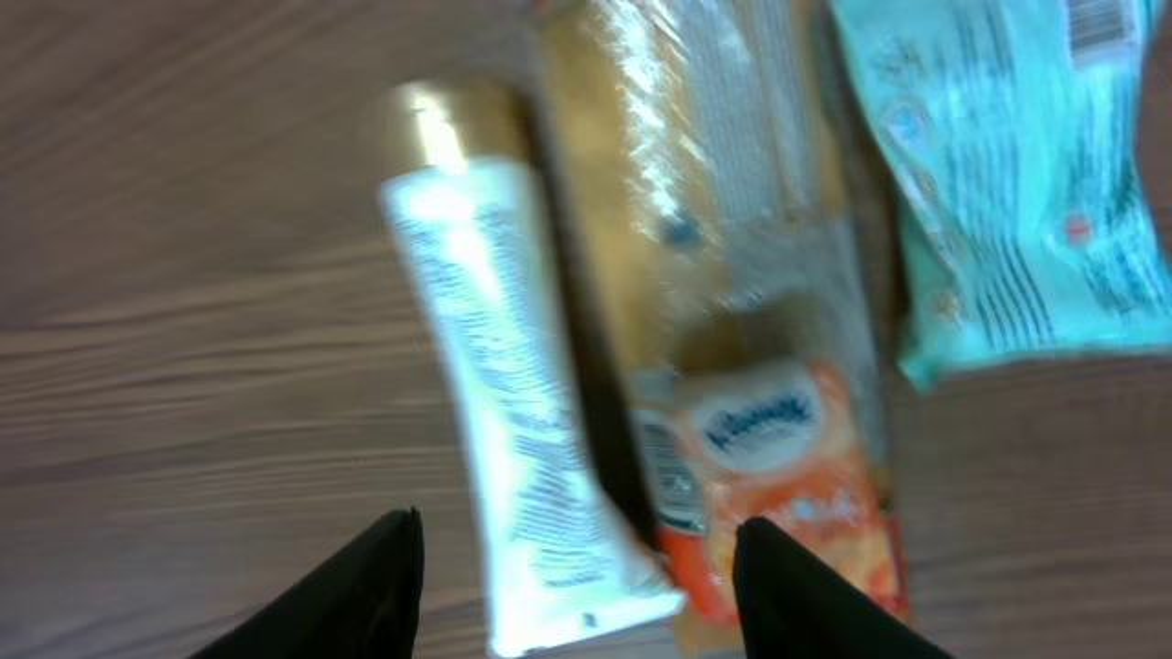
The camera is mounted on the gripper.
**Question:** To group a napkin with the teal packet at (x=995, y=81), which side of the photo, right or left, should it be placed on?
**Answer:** right

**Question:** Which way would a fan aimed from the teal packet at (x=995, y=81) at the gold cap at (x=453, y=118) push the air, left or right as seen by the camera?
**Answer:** left

